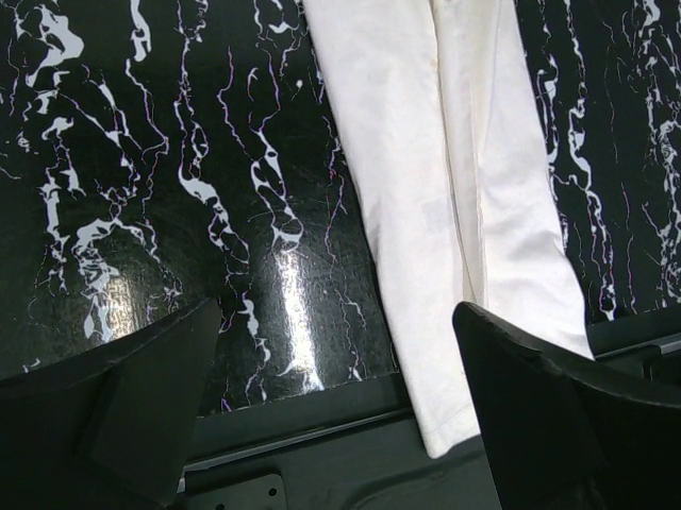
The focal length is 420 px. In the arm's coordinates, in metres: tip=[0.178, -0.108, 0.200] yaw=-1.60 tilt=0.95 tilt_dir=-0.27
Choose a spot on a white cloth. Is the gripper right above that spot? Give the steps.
White cloth: at (429, 89)
Spot straight below the gripper: (262, 292)
Gap right in the image ≈ 0.146 m
Gap up in the image ≈ 0.184 m
Image right, in the arm's axes = (cos(yaw), sin(yaw)) = (cos(-1.60), sin(-1.60)) = (-0.029, -1.000)
Image up, in the arm's axes = (-sin(yaw), cos(yaw)) = (1.000, -0.029)
Move = gap right × image right + gap up × image up = 0.146 × (-0.029, -1.000) + 0.184 × (1.000, -0.029) = (0.180, -0.151) m
Goal = tip + move = (0.178, -0.108) + (0.180, -0.151) = (0.358, -0.259) m
Length of the move = √(0.180² + (-0.151)²) = 0.235 m
Lined up (within 0.02 m)? 0.235 ≥ 0.02, so no
